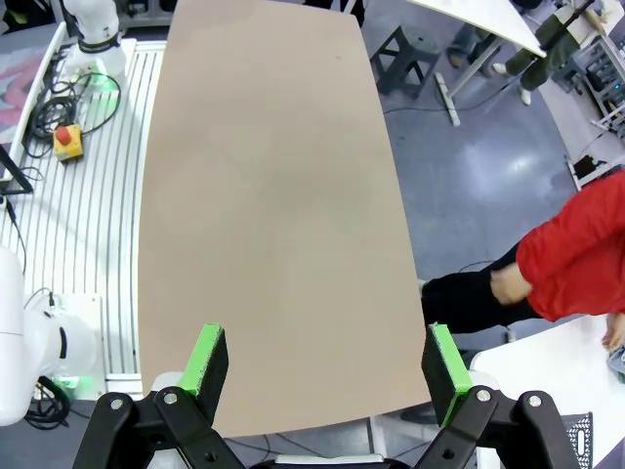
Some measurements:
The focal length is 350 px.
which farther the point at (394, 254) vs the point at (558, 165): point at (558, 165)
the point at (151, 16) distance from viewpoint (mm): 1709
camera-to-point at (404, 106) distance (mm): 2227
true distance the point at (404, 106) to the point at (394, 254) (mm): 1775
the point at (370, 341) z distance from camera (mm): 716
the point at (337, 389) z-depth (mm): 666
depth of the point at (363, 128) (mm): 884
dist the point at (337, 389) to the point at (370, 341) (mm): 123
